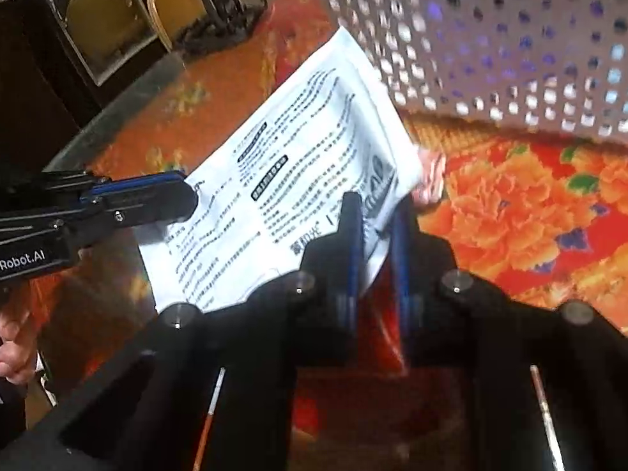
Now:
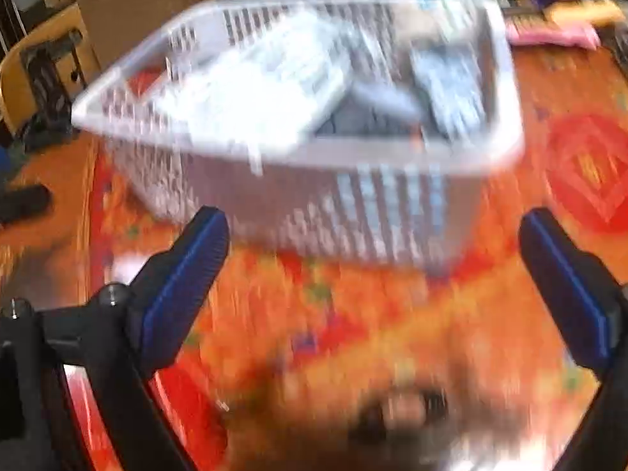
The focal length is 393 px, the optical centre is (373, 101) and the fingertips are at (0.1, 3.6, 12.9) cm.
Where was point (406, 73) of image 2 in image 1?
out of view
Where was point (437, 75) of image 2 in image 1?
out of view
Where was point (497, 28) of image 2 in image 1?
out of view
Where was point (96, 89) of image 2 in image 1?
out of view
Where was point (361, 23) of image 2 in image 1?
out of view
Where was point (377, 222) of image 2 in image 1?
out of view
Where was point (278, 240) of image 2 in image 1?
[530, 123]
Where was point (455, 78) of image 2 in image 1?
out of view
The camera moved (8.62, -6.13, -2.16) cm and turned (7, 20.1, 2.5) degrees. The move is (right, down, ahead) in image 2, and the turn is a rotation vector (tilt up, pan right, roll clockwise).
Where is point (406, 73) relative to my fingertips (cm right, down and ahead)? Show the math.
Same point in image 1: out of view, so can't triangulate
Depth by eye ≈ 28.8 cm
Right of the camera = (x - centre x) * depth / focal length = (406 - 373) * 28.8 / 393 = 2.4 cm
Down from the camera = (y - centre y) * depth / focal length = (73 - 101) * 28.8 / 393 = -2.1 cm
From the fingertips = (right, down, depth) - fingertips = (2.4, -2.1, 28.8) - (0.1, 3.6, 12.9) = (2.3, -5.7, 15.9) cm
Between the fingers? no
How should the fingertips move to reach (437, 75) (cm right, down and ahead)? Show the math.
Same point in image 1: out of view, so can't triangulate
Depth by eye ≈ 25.9 cm
Right of the camera = (x - centre x) * depth / focal length = (437 - 373) * 25.9 / 393 = 4.2 cm
Down from the camera = (y - centre y) * depth / focal length = (75 - 101) * 25.9 / 393 = -1.7 cm
From the fingertips = (right, down, depth) - fingertips = (4.2, -1.7, 25.9) - (0.1, 3.6, 12.9) = (4.1, -5.3, 13.0) cm
Between the fingers? no
